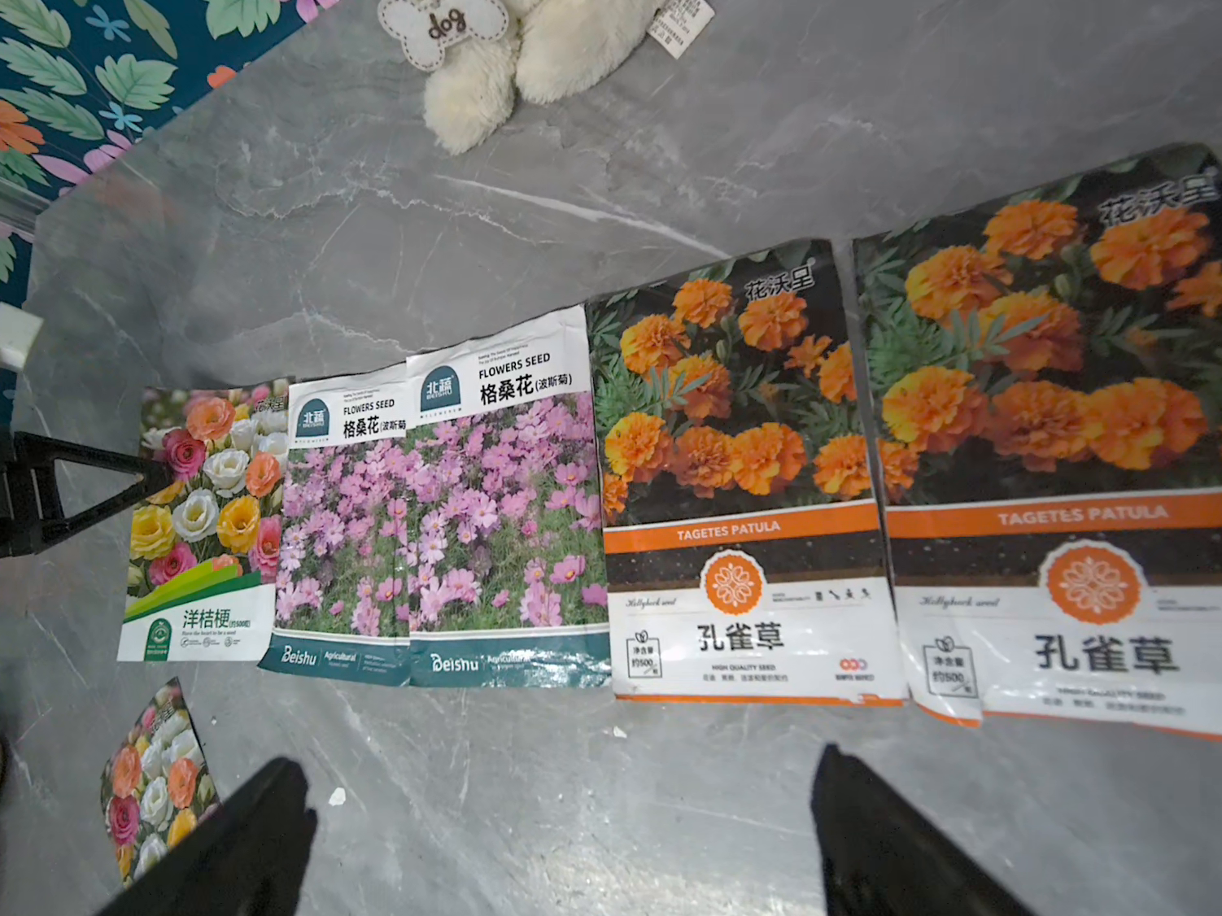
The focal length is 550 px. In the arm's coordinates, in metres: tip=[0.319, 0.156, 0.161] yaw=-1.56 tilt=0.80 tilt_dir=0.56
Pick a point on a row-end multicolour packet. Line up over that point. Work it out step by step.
Row-end multicolour packet: at (204, 525)
Where the gripper would land: (719, 679)
Offset right in the image ≈ -0.354 m
Offset up in the image ≈ 0.074 m
Image right, in the arm's axes = (cos(yaw), sin(yaw)) = (cos(-1.56), sin(-1.56)) = (0.011, -1.000)
Image up, in the arm's axes = (-sin(yaw), cos(yaw)) = (1.000, 0.011)
Move = offset right × image right + offset up × image up = -0.354 × (0.011, -1.000) + 0.074 × (1.000, 0.011) = (0.070, 0.355) m
Goal = tip + move = (0.319, 0.156) + (0.070, 0.355) = (0.389, 0.511) m
Length of the move = √(0.070² + 0.355²) = 0.362 m
Lined up before moving (within 0.02 m)? 0.362 ≥ 0.02, so no
